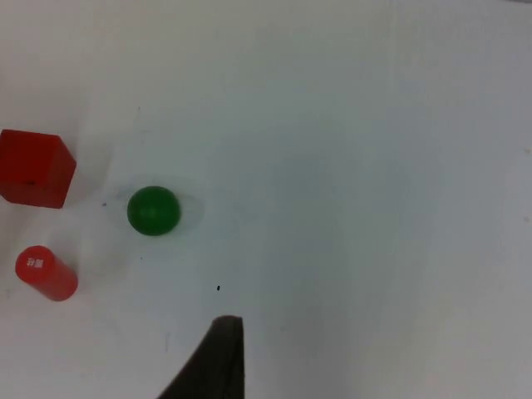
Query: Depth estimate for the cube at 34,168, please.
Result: approx. 0.414 metres
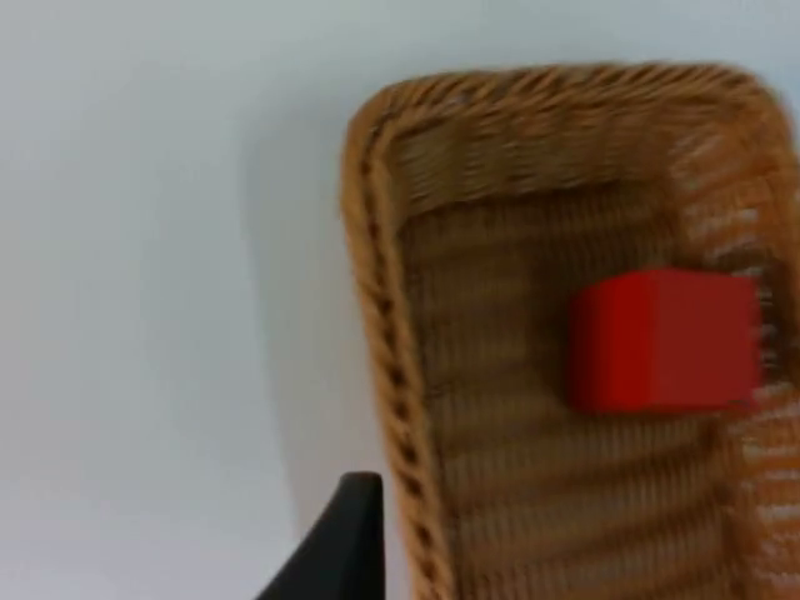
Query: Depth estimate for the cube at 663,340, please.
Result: approx. 0.269 metres
